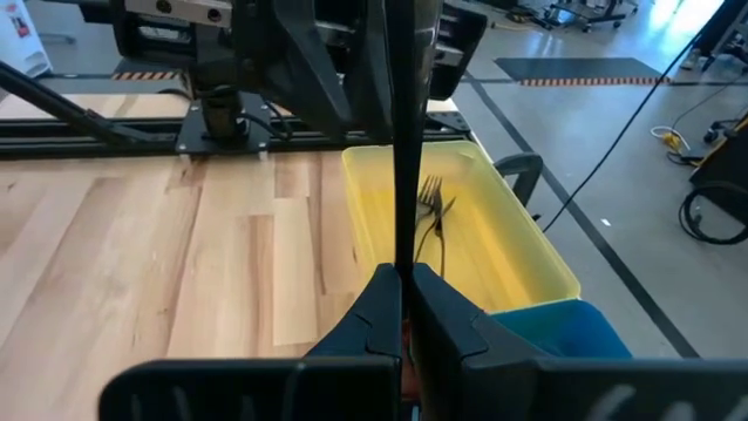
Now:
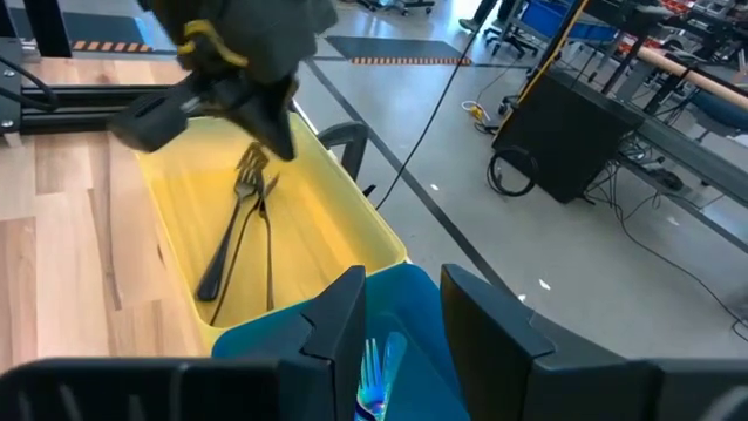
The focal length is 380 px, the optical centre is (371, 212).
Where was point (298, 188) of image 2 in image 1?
[470, 211]
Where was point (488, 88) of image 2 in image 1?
[692, 111]
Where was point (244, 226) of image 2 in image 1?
[422, 242]
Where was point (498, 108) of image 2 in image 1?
[705, 135]
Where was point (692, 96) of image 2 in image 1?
out of view
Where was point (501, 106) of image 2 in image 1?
[709, 132]
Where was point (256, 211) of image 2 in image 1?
[432, 229]
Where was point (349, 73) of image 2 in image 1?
[517, 95]
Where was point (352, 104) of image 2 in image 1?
[517, 128]
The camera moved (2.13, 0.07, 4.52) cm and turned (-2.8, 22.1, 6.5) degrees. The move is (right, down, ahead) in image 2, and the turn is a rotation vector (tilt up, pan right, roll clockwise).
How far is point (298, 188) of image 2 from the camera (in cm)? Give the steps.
In image 1: (470, 211)
Lens distortion: small
Corrected for the turn = (470, 211) rotated by (2.8, -22.1, -6.5) degrees = (320, 190)
Shift in x = 320 - 298 = 22 px
Pixels from centre = 320 - 371 = -51 px
Depth = (focal length × move right - pixels from centre × move ahead) / shift = (380 × 2.13 - (-51) × 4.52) / 22 = (809.4 - (-230.52)) / 22 = 1039.92 / 22 = 47.3 cm
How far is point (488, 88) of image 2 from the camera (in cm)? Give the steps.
In image 1: (692, 111)
Lens distortion: small
Corrected for the turn = (692, 111) rotated by (2.8, -22.1, -6.5) degrees = (487, 90)
Shift in y = 90 - 88 = 2 px, too small to triangulate
Depth ≈ 314.5 cm
